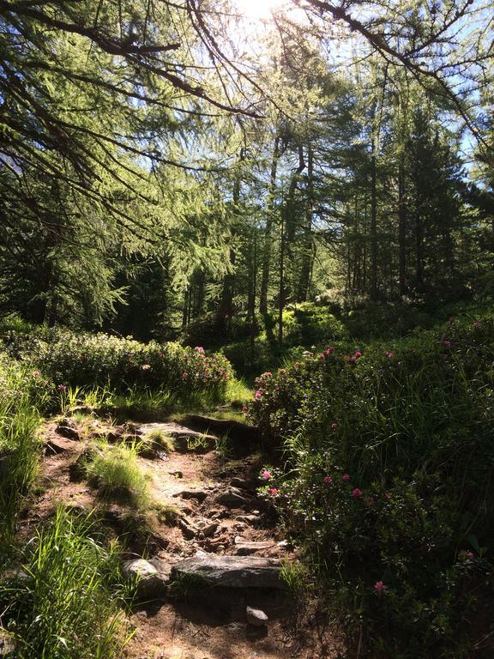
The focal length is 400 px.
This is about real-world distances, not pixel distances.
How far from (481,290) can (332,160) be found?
8.50 m

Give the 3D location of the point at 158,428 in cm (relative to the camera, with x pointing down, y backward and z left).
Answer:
(128, -519, 114)

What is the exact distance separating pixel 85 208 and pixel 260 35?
2771 millimetres

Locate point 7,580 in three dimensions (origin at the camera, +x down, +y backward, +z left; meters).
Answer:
(1.24, -1.99, 1.19)

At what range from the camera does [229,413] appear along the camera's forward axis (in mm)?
6293

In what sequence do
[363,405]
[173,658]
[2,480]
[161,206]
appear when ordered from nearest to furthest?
[173,658], [2,480], [363,405], [161,206]

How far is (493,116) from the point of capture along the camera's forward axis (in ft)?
11.0

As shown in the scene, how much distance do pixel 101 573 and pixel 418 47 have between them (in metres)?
3.96

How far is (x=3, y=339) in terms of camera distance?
775cm

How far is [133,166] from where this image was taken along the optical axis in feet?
15.3

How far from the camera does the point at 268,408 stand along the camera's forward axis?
500 centimetres

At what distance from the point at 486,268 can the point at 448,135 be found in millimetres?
15207

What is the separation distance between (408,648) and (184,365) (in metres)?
5.76

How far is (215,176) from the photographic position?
440 centimetres

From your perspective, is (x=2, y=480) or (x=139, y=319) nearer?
(x=2, y=480)

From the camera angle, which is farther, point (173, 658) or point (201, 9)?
point (201, 9)

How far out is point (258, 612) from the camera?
7.95 ft

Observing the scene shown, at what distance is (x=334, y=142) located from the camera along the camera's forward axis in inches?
693

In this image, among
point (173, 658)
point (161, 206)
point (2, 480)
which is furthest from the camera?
point (161, 206)

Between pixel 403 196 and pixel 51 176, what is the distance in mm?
17690

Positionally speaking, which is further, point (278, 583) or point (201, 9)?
point (201, 9)

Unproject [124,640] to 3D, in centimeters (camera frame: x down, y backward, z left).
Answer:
(155, -201, 61)

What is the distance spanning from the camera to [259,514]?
3.65 m
